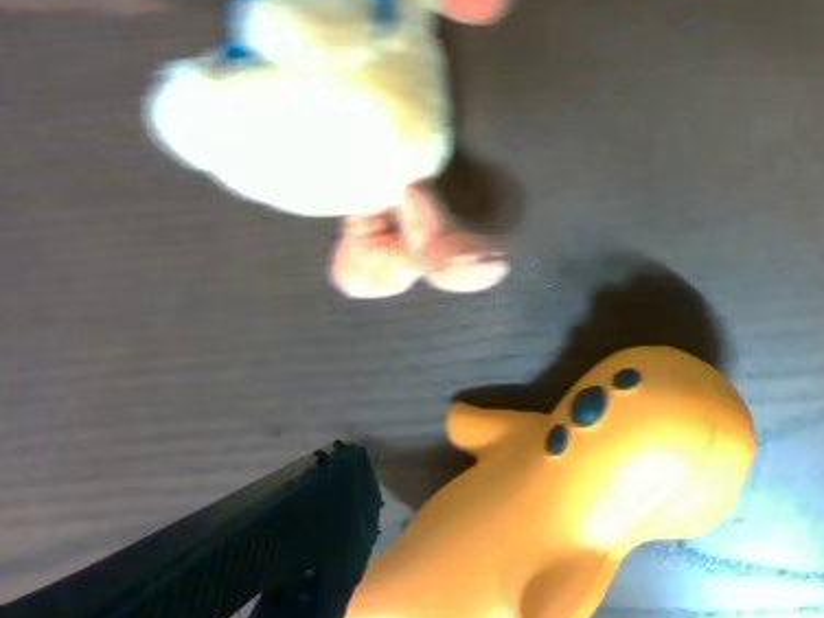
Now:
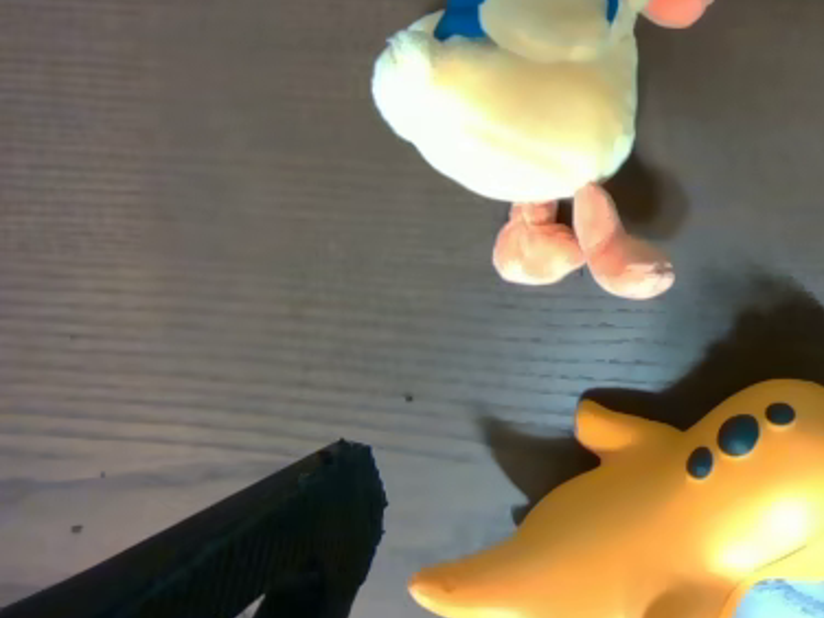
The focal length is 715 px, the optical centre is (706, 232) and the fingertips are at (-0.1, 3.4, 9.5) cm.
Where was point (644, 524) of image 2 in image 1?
[508, 510]
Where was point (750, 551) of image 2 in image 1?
[614, 516]
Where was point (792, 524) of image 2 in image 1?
[650, 483]
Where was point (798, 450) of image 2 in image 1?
[646, 409]
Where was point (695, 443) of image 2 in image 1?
[552, 423]
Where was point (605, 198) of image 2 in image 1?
[430, 198]
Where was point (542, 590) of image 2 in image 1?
[416, 593]
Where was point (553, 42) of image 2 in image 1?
[323, 49]
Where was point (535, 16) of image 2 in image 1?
[300, 25]
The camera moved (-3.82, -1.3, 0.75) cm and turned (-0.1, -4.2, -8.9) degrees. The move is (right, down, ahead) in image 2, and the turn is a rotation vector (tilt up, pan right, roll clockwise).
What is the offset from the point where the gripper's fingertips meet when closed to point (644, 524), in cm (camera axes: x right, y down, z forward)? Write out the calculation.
Same point in image 1: (508, 510)
Lens distortion: small
With the camera's turn undone = (508, 510) rotated by (0.1, 4.2, 8.9) degrees = (524, 474)
Disparity in x = 524 - 644 = -120 px
Pixels from centre = 524 - 706 = -182 px
Depth = (focal length × move right - pixels from centre × move ahead) / disparity = (715 × (-3.82) - (-182) × 0.75) / (-120) = (-2731.3 - (-136.5)) / (-120) = -2594.8 / (-120) = 21.6 cm
Right of the camera = (x - centre x) × depth / focal length = (644 - 706) × 21.6 / 715 = -1.9 cm
Down from the camera = (y - centre y) × depth / focal length = (524 - 232) × 21.6 / 715 = 8.8 cm
Offset = (right, down, depth) - fingertips = (-1.9, 8.8, 21.6) - (-0.1, 3.4, 9.5) = (-1.8, 5.4, 12.1) cm
If I closed now, would that point be between the fingertips? no
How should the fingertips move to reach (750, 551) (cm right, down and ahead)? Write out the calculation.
Same point in image 1: (614, 516)
Lens distortion: small
With the camera's turn undone = (614, 516) rotated by (0.1, 4.2, 8.9) degrees = (625, 499)
Disparity in x = 625 - 750 = -125 px
Pixels from centre = 625 - 706 = -81 px
Depth = (focal length × move right - pixels from centre × move ahead) / disparity = (715 × (-3.82) - (-81) × 0.75) / (-125) = (-2731.3 - (-60.75)) / (-125) = -2670.55 / (-125) = 21.4 cm
Right of the camera = (x - centre x) × depth / focal length = (750 - 706) × 21.4 / 715 = 1.3 cm
Down from the camera = (y - centre y) × depth / focal length = (551 - 232) × 21.4 / 715 = 9.5 cm
Offset = (right, down, depth) - fingertips = (1.3, 9.5, 21.4) - (-0.1, 3.4, 9.5) = (1.4, 6.1, 11.9) cm
If I closed now, would that point be between the fingertips? no
